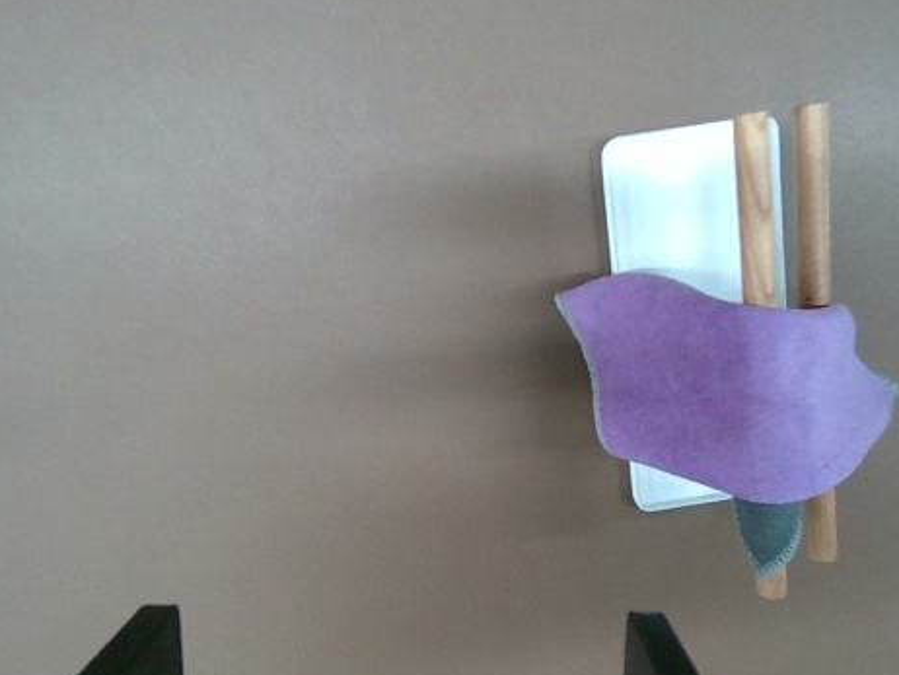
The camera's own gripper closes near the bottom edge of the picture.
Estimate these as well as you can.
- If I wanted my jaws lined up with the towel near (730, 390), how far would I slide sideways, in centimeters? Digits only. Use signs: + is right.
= 14.2
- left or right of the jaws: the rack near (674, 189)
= right
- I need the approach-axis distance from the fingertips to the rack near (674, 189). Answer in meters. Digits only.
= 0.304
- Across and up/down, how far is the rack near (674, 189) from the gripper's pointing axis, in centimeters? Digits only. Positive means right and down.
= (14.3, -14.5)
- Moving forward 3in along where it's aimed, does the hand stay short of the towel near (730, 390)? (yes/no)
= Yes
